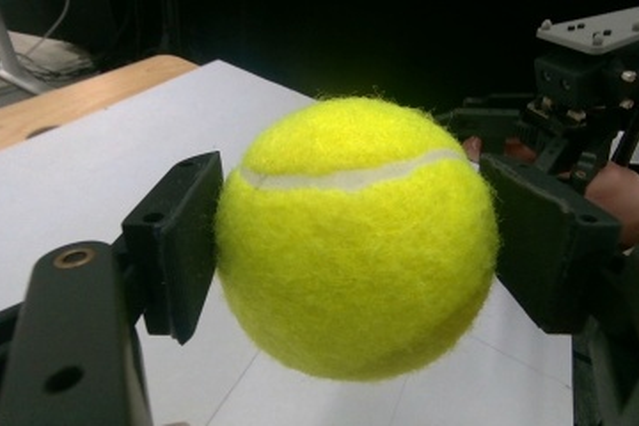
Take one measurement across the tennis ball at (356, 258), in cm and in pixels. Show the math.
Physical size ~ 5.2 cm
Edge pixels: (356, 98), (356, 380)
Size in pixels = 380 - 98 = 282 px
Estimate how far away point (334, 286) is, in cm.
5.9
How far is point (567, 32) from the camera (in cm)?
23.4
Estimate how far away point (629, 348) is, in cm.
6.5
